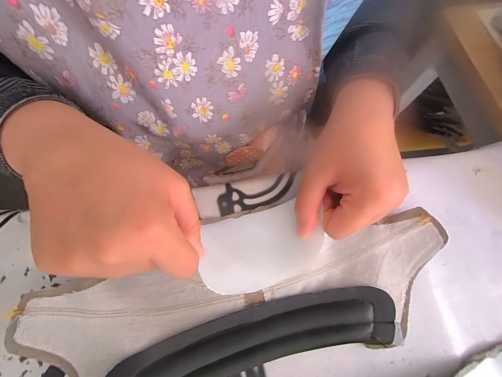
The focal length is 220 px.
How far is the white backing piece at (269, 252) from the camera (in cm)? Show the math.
Opposite edges: (198, 267), (323, 230)
Actual size ≈ 11.7 cm
Size in the image = sqrt((323 - 198)^2 + (267 - 230)^2) = 130 px
Depth = focal length * actual size / size in the image = 220 * 11.7 / 130 = 19.8 cm
